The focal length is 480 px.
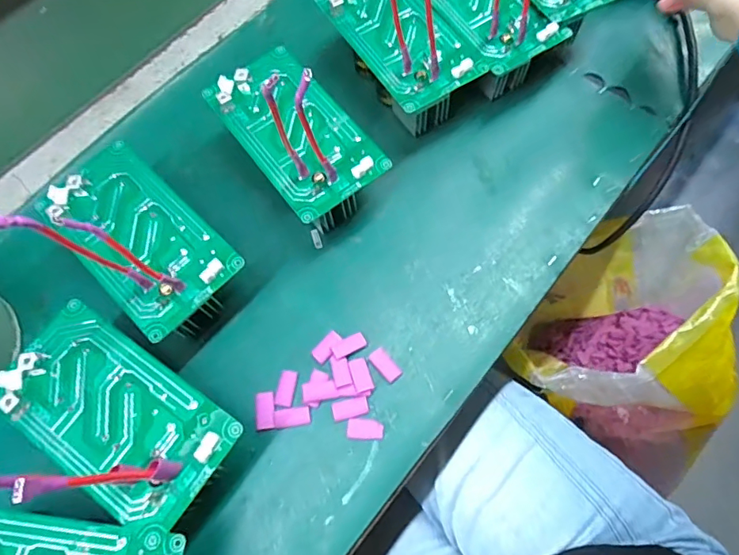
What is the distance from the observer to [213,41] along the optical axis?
48.7 centimetres

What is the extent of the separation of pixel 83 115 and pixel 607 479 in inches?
23.77

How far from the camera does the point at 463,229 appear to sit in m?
0.39

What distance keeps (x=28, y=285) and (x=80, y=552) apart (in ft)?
0.75

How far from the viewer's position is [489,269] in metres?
0.38

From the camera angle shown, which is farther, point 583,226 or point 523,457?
point 523,457

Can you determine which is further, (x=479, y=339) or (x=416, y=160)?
(x=416, y=160)

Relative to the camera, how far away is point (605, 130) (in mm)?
419

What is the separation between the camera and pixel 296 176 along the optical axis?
1.184 feet

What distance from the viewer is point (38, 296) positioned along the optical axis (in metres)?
0.40

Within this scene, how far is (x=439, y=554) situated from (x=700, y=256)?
420 millimetres

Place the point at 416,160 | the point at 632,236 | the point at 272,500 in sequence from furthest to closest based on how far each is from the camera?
the point at 632,236 → the point at 416,160 → the point at 272,500

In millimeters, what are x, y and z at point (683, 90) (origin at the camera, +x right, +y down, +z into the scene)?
(282, -167, 426)

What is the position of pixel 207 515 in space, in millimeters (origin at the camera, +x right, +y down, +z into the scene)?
(-108, 159, 326)

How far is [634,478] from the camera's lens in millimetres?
467

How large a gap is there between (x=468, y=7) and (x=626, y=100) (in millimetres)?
161

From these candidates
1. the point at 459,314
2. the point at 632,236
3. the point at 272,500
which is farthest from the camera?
the point at 632,236

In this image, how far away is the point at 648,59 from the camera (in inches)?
17.28

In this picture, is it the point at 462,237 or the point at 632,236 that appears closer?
the point at 462,237

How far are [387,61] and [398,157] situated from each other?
0.253 feet

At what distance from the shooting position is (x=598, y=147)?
41.3 cm

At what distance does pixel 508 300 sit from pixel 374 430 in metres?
0.14

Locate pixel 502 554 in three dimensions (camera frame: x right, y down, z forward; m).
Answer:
(0.123, 0.256, 0.443)
